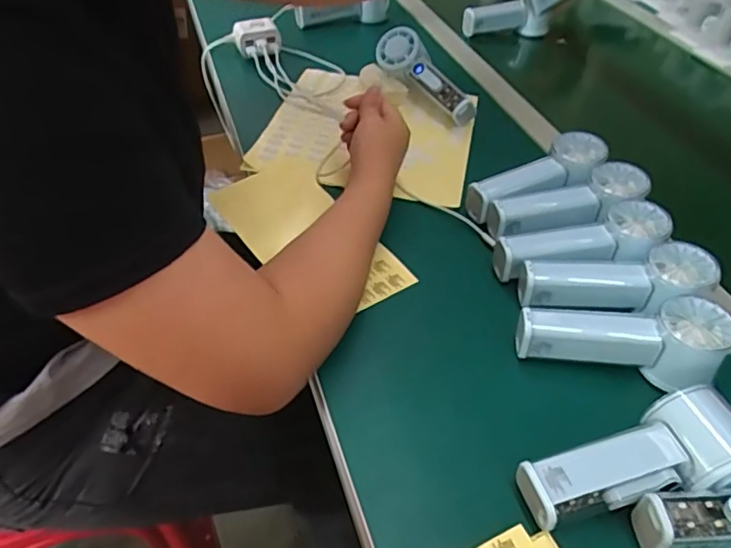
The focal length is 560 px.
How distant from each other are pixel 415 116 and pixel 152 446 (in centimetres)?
48.2

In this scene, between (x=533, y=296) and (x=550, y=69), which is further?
(x=550, y=69)

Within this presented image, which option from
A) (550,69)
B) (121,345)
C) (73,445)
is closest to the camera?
(121,345)

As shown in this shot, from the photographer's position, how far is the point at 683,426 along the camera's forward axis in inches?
14.66

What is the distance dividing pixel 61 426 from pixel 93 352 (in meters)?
0.079

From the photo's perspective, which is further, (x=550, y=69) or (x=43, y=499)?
(x=550, y=69)

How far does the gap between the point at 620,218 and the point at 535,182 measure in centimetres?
9.6

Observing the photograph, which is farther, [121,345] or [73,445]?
[73,445]

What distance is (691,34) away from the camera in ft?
3.376

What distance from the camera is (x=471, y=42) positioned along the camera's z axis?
94.1 centimetres

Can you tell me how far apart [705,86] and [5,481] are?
1204mm

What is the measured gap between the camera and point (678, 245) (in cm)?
47.5

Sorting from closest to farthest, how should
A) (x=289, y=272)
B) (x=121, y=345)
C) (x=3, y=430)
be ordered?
(x=121, y=345), (x=289, y=272), (x=3, y=430)

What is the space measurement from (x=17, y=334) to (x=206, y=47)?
51.5 centimetres

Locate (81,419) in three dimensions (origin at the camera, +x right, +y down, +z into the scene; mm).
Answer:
(-262, 134, 518)

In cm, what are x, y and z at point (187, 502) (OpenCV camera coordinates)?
(-18.1, 23.2, 57.0)

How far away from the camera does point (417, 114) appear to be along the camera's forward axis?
0.717 m

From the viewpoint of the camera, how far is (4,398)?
46.1 centimetres

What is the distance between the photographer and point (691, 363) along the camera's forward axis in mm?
423

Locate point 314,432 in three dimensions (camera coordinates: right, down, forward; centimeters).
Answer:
(-5.3, 16.4, 58.0)

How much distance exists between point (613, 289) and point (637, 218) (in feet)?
0.268

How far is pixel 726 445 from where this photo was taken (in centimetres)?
35.7

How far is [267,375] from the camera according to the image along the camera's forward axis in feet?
1.243
